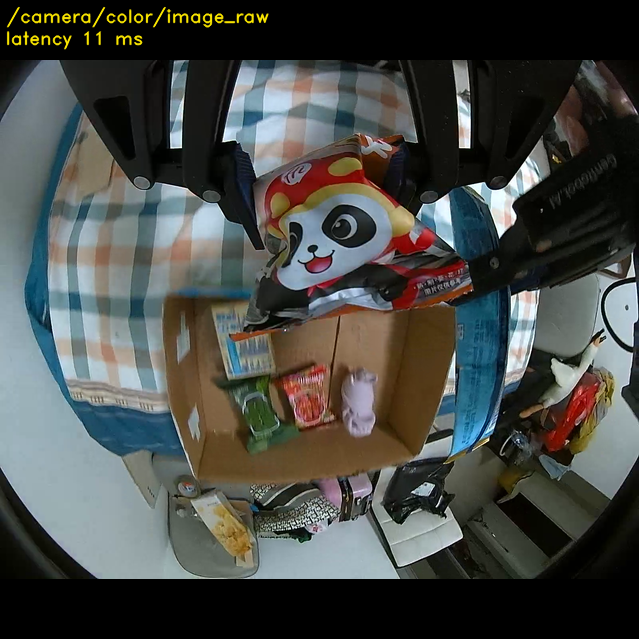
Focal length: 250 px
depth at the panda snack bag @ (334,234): 2.9 in
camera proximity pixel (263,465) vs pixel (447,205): Pixel (263,465)
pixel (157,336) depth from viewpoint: 11.0 in
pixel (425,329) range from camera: 13.3 in
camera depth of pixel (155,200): 10.5 in
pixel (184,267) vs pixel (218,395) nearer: Pixel (184,267)
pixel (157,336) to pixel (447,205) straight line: 19.1 in
